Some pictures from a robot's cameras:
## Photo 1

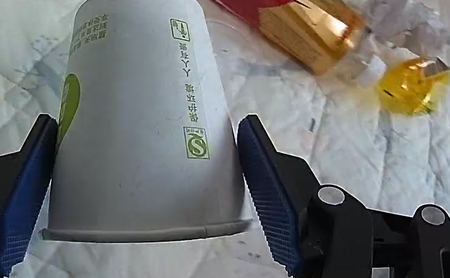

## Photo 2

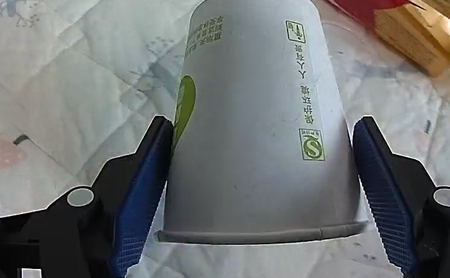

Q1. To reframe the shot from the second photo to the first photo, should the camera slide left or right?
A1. Right

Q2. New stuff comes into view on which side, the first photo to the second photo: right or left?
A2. Left

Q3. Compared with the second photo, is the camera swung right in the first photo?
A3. Yes

